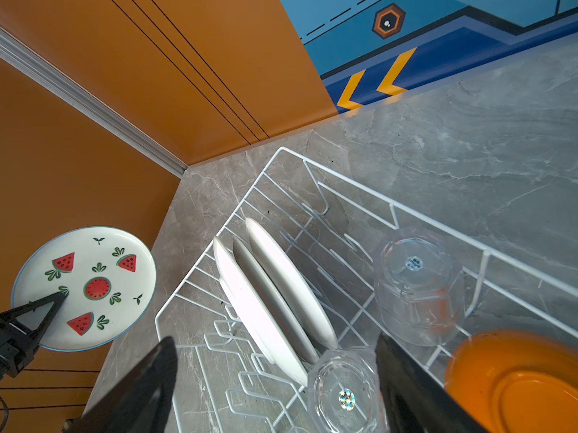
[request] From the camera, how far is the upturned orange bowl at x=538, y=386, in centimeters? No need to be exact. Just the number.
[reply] 17
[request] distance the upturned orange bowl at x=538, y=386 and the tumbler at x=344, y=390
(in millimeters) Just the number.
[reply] 127
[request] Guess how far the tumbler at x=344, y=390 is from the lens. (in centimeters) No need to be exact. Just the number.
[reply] 20
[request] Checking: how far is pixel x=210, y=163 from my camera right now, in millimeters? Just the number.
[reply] 753
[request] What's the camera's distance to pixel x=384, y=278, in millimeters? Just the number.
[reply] 219
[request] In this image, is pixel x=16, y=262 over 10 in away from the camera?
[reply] yes
